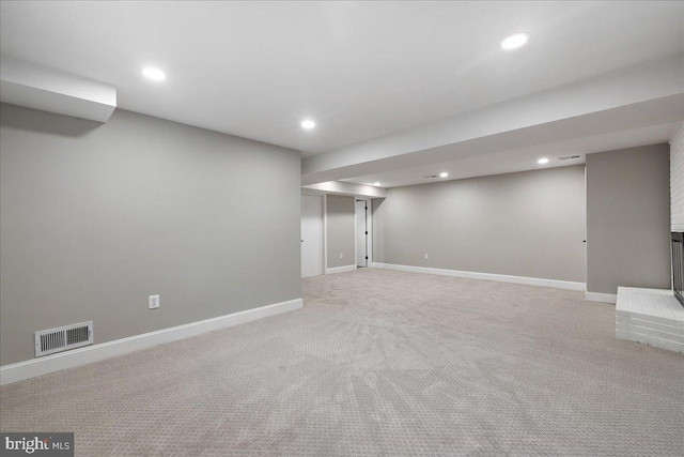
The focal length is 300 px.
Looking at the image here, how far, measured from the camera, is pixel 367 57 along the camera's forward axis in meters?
2.17

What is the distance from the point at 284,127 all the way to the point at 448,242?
5.50 m

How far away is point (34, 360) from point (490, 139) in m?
4.78

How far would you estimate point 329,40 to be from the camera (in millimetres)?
1964

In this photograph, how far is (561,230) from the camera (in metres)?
5.93

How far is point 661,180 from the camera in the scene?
4.40m

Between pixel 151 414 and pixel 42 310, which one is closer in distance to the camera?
pixel 151 414

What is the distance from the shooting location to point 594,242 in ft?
16.0

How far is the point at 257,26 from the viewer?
71.9 inches

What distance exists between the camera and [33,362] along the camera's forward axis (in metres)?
2.56

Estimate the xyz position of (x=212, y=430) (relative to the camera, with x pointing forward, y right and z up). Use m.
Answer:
(1.88, -0.82, -1.27)

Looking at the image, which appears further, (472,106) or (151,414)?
(472,106)

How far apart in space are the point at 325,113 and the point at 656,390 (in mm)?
3699

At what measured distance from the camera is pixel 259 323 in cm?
395

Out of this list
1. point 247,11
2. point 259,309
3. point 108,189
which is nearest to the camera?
point 247,11

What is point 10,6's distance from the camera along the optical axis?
1.63 metres

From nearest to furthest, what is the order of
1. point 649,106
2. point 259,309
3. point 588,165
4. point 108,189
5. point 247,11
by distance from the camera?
point 247,11 → point 649,106 → point 108,189 → point 259,309 → point 588,165

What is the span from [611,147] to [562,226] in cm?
185

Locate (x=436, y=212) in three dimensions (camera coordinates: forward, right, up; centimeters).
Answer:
(785, 249, 42)

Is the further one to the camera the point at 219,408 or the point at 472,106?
the point at 472,106

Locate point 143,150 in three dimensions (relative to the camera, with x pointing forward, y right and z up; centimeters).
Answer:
(319, -212, 84)

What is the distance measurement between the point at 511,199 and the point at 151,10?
6.92 metres

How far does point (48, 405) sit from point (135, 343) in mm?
950
